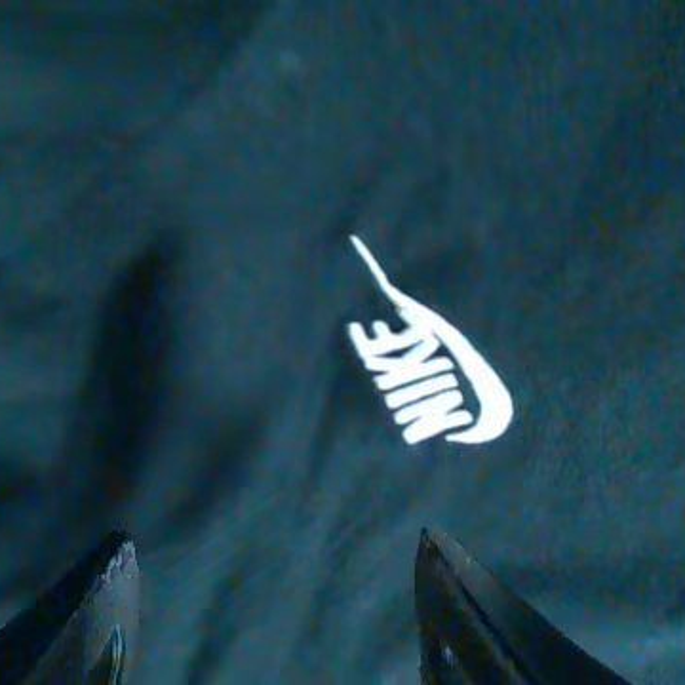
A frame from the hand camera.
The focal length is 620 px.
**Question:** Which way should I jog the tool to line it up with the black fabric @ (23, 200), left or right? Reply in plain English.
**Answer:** In this image, the black fabric @ (23, 200) sits on the gripper's left.

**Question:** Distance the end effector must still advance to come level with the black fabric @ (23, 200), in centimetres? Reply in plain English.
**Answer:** The along-axis distance from the fingertips to the black fabric @ (23, 200) works out to 3.2 centimetres.

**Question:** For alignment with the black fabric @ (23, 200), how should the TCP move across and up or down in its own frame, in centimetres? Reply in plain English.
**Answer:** To line the gripper up with the black fabric @ (23, 200) in its own frame, it should move 4.2 centimetres left and 4.8 centimetres up.

